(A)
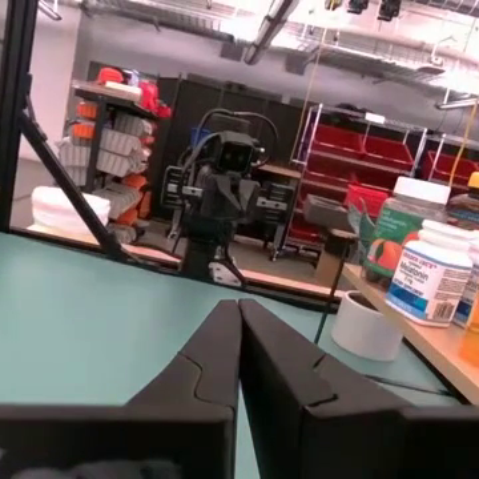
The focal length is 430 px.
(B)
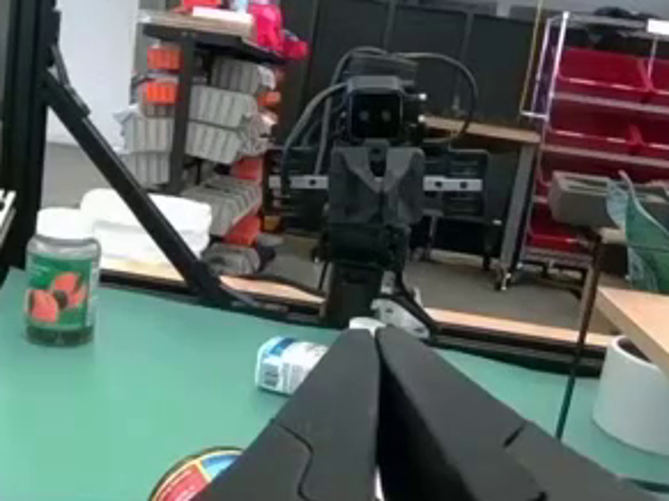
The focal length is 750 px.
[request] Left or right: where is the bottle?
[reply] left
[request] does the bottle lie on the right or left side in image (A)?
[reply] right
